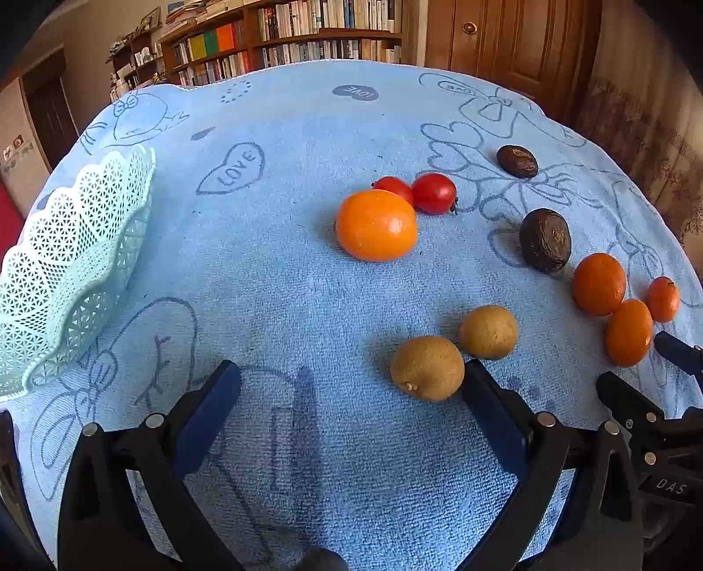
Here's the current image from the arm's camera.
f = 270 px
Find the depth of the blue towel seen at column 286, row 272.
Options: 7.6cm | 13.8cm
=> 13.8cm
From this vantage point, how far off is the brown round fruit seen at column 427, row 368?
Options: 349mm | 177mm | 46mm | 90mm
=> 90mm
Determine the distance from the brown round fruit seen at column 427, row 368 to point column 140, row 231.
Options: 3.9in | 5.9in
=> 5.9in
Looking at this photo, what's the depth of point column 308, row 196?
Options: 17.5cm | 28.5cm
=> 17.5cm
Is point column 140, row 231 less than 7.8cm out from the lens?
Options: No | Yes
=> No
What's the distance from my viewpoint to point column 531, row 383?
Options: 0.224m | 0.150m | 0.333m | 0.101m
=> 0.101m
